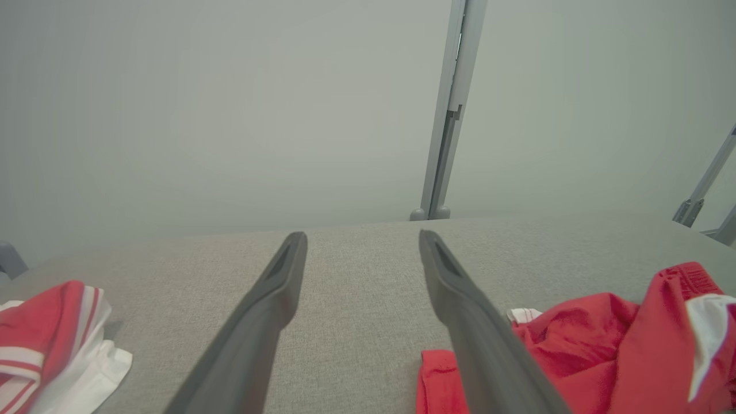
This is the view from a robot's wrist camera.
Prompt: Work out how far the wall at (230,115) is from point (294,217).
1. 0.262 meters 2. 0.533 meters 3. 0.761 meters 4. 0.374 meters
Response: 1.

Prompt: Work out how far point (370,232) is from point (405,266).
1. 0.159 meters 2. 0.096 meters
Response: 2.

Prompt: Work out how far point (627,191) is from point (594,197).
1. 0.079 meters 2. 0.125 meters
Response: 2.

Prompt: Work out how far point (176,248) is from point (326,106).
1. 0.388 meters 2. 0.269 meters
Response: 1.

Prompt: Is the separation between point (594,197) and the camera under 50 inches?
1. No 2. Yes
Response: 2.

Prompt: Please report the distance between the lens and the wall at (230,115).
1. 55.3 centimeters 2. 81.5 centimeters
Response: 1.

